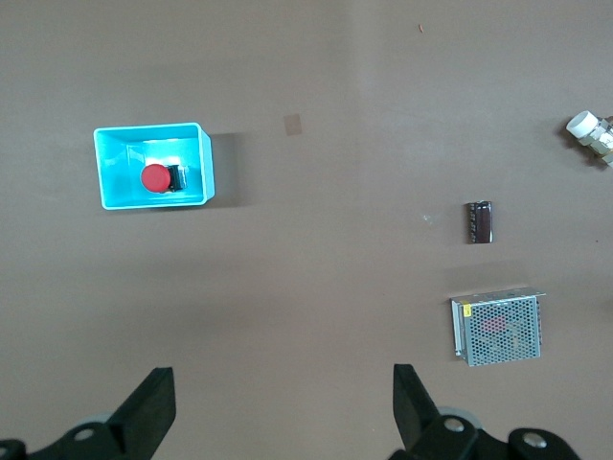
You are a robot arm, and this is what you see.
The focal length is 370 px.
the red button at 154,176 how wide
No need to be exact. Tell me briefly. Edge to edge, the red button at 154,176 spans 40 millimeters.
